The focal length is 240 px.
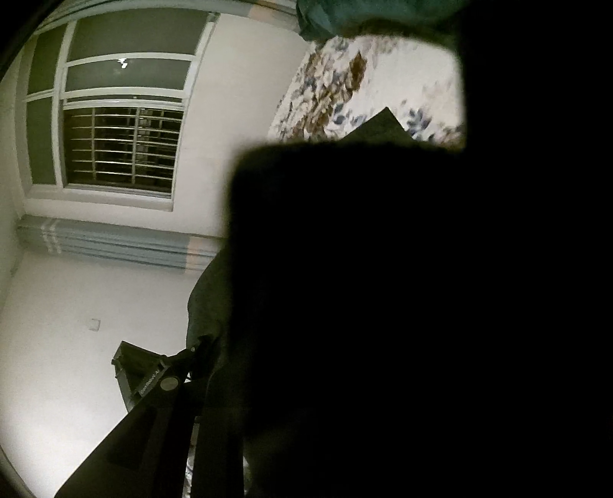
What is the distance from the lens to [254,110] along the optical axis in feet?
3.409

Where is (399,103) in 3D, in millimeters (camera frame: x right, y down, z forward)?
(141, -235, 277)

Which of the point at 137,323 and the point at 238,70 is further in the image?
the point at 137,323

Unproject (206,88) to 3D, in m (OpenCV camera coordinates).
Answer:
(-0.509, -0.884, 0.900)

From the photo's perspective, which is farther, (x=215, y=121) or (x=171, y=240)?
(x=171, y=240)

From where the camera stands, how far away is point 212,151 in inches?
46.38

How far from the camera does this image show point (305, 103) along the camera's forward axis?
22.90 inches

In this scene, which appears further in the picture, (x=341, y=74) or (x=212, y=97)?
(x=212, y=97)

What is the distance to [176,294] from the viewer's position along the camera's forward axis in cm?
167.9

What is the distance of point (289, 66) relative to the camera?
871 millimetres

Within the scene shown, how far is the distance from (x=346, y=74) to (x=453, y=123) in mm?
321

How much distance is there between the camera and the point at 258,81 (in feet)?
3.010

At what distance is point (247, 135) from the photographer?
114.2cm

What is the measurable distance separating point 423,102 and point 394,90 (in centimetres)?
7.2

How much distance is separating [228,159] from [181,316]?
1186mm

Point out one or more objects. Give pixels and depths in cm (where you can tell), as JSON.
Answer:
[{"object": "bedspread", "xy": [383, 84], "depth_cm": 30.3}, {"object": "barred window", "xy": [122, 145]}]

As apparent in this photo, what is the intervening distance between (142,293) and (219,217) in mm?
901

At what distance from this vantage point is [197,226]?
1.562 m
